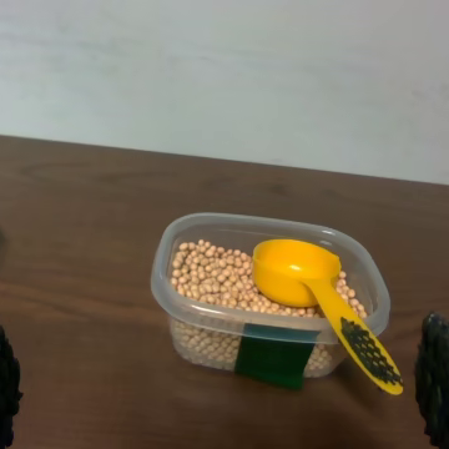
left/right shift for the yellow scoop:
64 mm right.
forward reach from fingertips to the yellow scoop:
164 mm.
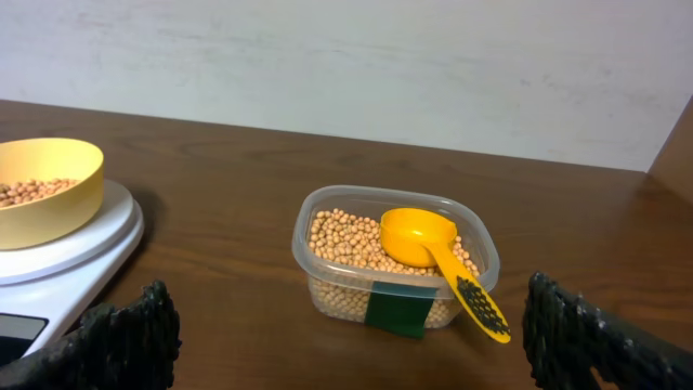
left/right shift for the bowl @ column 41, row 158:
280 mm left.
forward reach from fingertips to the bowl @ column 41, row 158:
231 mm.
